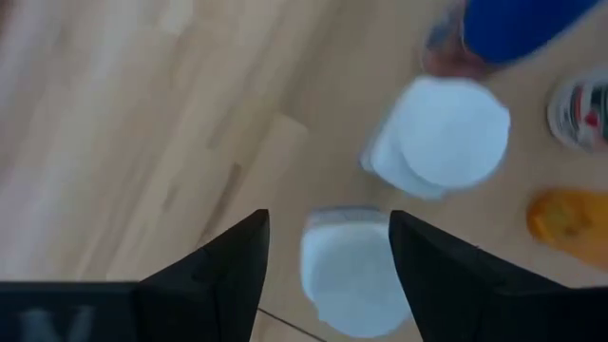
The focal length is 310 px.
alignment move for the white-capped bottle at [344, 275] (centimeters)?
0.4 to the right; 2.0 down
